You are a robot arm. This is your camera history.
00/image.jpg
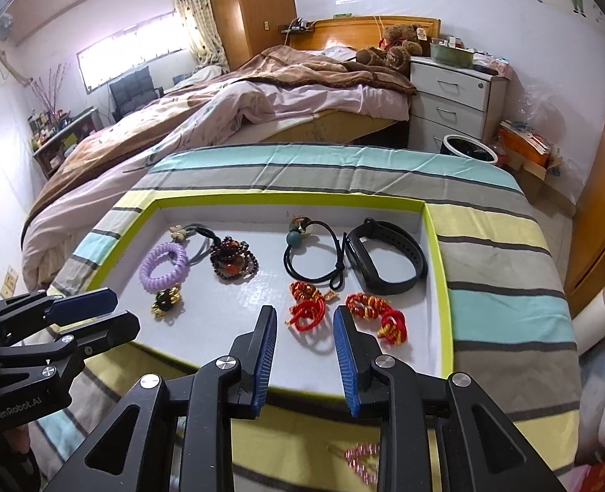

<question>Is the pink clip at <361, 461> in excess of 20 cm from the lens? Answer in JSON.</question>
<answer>{"value": false}</answer>
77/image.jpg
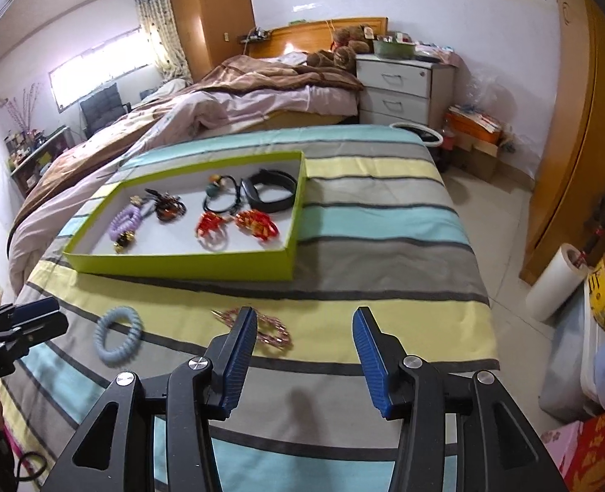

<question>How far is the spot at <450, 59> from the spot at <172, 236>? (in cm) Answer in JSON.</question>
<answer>{"value_cm": 148.0}</answer>
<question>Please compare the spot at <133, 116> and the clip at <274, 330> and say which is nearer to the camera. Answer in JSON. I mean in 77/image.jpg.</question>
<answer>{"value": "clip at <274, 330>"}</answer>
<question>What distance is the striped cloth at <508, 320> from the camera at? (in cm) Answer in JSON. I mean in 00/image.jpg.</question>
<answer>{"value_cm": 13.7}</answer>
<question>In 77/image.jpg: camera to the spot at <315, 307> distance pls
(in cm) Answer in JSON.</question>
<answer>{"value_cm": 17.0}</answer>
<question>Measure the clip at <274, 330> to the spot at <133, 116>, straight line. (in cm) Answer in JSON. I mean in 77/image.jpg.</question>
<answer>{"value_cm": 189.3}</answer>
